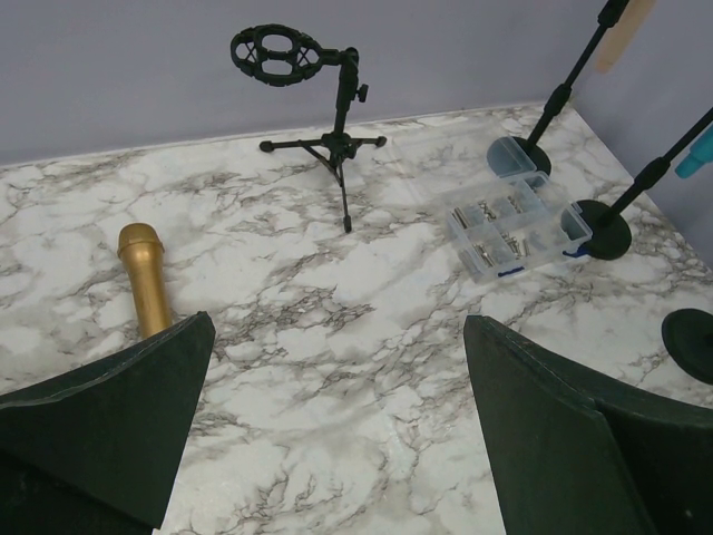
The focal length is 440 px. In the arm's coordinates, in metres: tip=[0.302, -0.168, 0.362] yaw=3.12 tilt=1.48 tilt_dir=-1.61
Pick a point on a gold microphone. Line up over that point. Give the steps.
Gold microphone: pixel (139, 244)
Where the gripper would land: (291, 485)
Gap right in the picture ≈ -0.193 m
Gap up in the picture ≈ 0.233 m
Picture right, in the arm's axes = (cos(yaw), sin(yaw)) = (cos(3.12), sin(3.12)) = (-1.000, 0.022)
Picture up, in the arm's axes = (-sin(yaw), cos(yaw)) = (-0.022, -1.000)
Move = gap right · picture right + gap up · picture up = -0.193 · (-1.000, 0.022) + 0.233 · (-0.022, -1.000) = (0.188, -0.237) m
Goal = tip + move = (0.302, -0.168) + (0.188, -0.237) = (0.490, -0.405) m
Length of the move = √(0.188² + (-0.237)²) = 0.303 m
Already lined up (within 0.02 m)? 0.303 ≥ 0.02, so no
